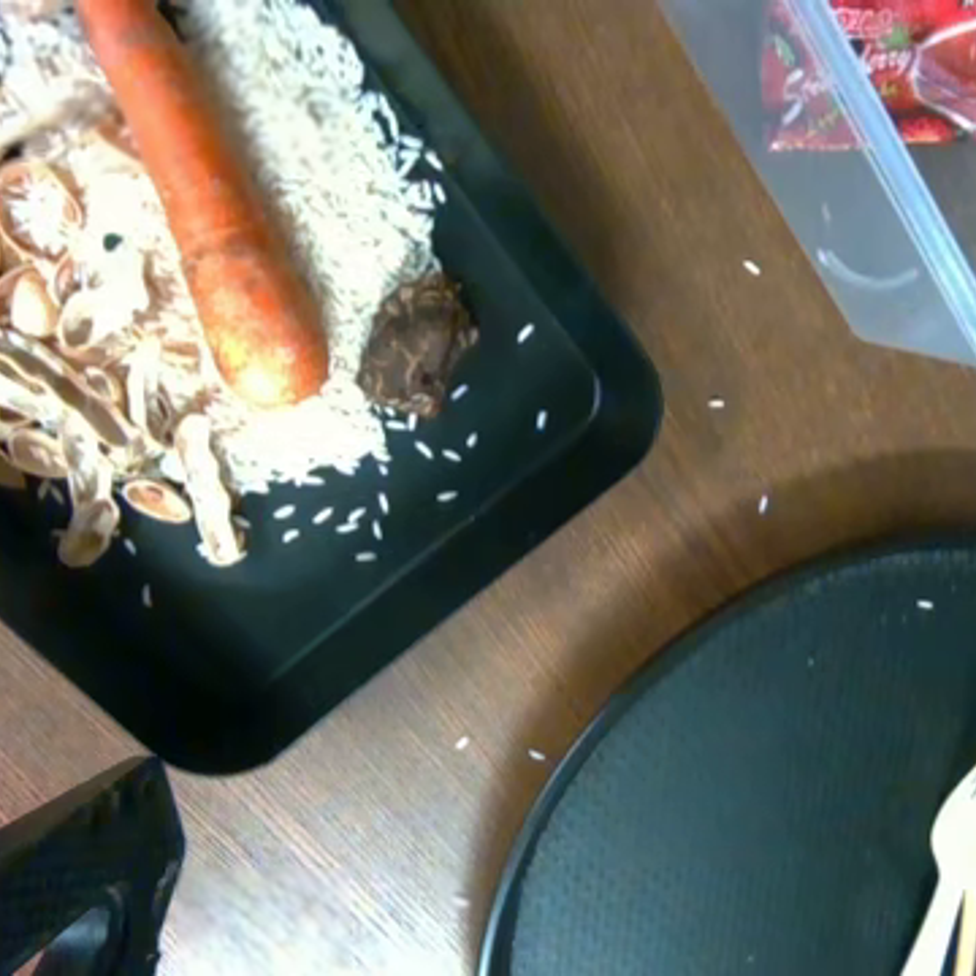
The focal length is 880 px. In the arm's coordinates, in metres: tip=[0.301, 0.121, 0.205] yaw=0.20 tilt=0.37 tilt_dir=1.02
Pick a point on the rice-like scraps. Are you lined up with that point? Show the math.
Rice-like scraps: pixel (329, 164)
Spot straight below the gripper: (448, 475)
Error right in the image ≈ -0.033 m
Error up in the image ≈ 0.097 m
Image right, in the arm's axes = (cos(yaw), sin(yaw)) = (cos(0.20), sin(0.20)) = (0.980, 0.199)
Image up, in the arm's axes = (-sin(yaw), cos(yaw)) = (-0.199, 0.980)
Move = error right · image right + error up · image up = -0.033 · (0.980, 0.199) + 0.097 · (-0.199, 0.980) = (-0.052, 0.088) m
Target = tip + move = (0.301, 0.121) + (-0.052, 0.088) = (0.249, 0.209) m
Length of the move = √((-0.052)² + 0.088²) = 0.102 m
Lined up (within 0.02 m)? 0.102 ≥ 0.02, so no
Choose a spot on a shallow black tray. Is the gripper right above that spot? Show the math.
Shallow black tray: pixel (516, 464)
Spot straight below the gripper: (448, 475)
Error right in the image ≈ 0.023 m
Error up in the image ≈ 0.002 m
Image right, in the arm's axes = (cos(yaw), sin(yaw)) = (cos(0.20), sin(0.20)) = (0.980, 0.199)
Image up, in the arm's axes = (-sin(yaw), cos(yaw)) = (-0.199, 0.980)
Move = error right · image right + error up · image up = 0.023 · (0.980, 0.199) + 0.002 · (-0.199, 0.980) = (0.022, 0.007) m
Target = tip + move = (0.301, 0.121) + (0.022, 0.007) = (0.323, 0.128) m
Length of the move = √(0.022² + 0.007²) = 0.023 m
Lined up (within 0.02 m)? 0.023 ≥ 0.02, so no
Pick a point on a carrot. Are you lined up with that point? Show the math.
Carrot: pixel (210, 201)
Spot straight below the gripper: (448, 475)
Error right in the image ≈ -0.064 m
Error up in the image ≈ 0.082 m
Image right, in the arm's axes = (cos(yaw), sin(yaw)) = (cos(0.20), sin(0.20)) = (0.980, 0.199)
Image up, in the arm's axes = (-sin(yaw), cos(yaw)) = (-0.199, 0.980)
Move = error right · image right + error up · image up = -0.064 · (0.980, 0.199) + 0.082 · (-0.199, 0.980) = (-0.079, 0.068) m
Target = tip + move = (0.301, 0.121) + (-0.079, 0.068) = (0.222, 0.189) m
Length of the move = √((-0.079)² + 0.068²) = 0.104 m
Lined up (within 0.02 m)? 0.104 ≥ 0.02, so no
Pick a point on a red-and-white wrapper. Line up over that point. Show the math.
Red-and-white wrapper: pixel (920, 63)
Spot straight below the gripper: (448, 475)
Error right in the image ≈ 0.162 m
Error up in the image ≈ 0.142 m
Image right, in the arm's axes = (cos(yaw), sin(yaw)) = (cos(0.20), sin(0.20)) = (0.980, 0.199)
Image up, in the arm's axes = (-sin(yaw), cos(yaw)) = (-0.199, 0.980)
Move = error right · image right + error up · image up = 0.162 · (0.980, 0.199) + 0.142 · (-0.199, 0.980) = (0.131, 0.171) m
Target = tip + move = (0.301, 0.121) + (0.131, 0.171) = (0.432, 0.292) m
Length of the move = √(0.131² + 0.171²) = 0.215 m
Lined up already (within 0.02 m)? 0.215 ≥ 0.02, so no
